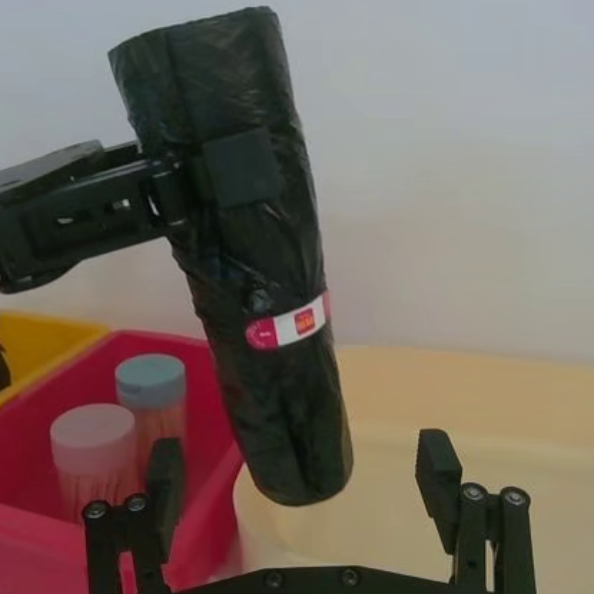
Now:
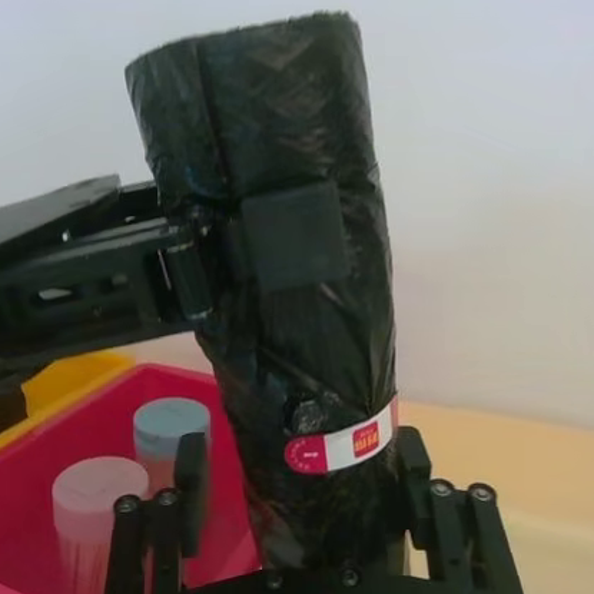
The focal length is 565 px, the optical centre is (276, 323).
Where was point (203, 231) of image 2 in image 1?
[176, 165]
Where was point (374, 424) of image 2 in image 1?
[310, 310]
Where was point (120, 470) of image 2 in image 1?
[110, 413]
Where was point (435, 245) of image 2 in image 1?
[378, 202]
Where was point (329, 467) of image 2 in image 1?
[279, 343]
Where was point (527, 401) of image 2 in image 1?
[468, 338]
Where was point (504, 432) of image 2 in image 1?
[448, 365]
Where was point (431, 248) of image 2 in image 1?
[375, 205]
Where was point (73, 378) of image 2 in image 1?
[53, 348]
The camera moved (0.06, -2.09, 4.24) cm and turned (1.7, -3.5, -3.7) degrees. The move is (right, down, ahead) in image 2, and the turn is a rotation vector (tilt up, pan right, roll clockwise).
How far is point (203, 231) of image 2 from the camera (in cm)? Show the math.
In image 1: (176, 165)
Lens distortion: small
With the camera's turn undone = (176, 165) rotated by (-1.7, 3.5, 3.7) degrees = (222, 179)
Disparity in y = 179 - 231 = -52 px
Pixels from centre = 179 - 323 = -144 px
Depth = (focal length * move down - pixels from centre * move ahead) / disparity = (565 * (-2.09) - (-144) * 4.24) / (-52) = (-1180.85 - (-610.56)) / (-52) = -570.29 / (-52) = 11.0 cm
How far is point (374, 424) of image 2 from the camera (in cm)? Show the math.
In image 1: (310, 310)
Lens distortion: small
With the camera's turn undone = (310, 310) rotated by (-1.7, 3.5, 3.7) degrees = (345, 330)
Disparity in y = 330 - 424 = -94 px
Pixels from centre = 330 - 323 = 7 px
Depth = (focal length * move down - pixels from centre * move ahead) / disparity = (565 * (-2.09) - 7 * 4.24) / (-94) = (-1180.85 - 29.68) / (-94) = -1210.53 / (-94) = 12.9 cm
